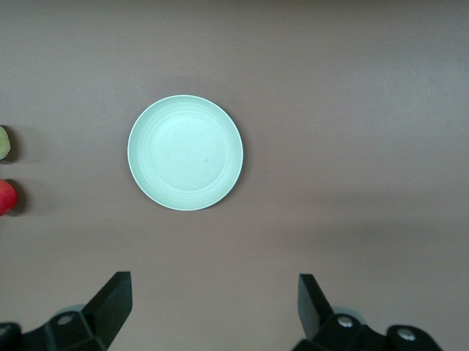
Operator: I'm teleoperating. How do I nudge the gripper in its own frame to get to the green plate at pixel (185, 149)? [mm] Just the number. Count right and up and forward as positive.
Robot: [-88, 67, 416]
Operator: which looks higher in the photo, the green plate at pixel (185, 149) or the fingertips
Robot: the green plate at pixel (185, 149)
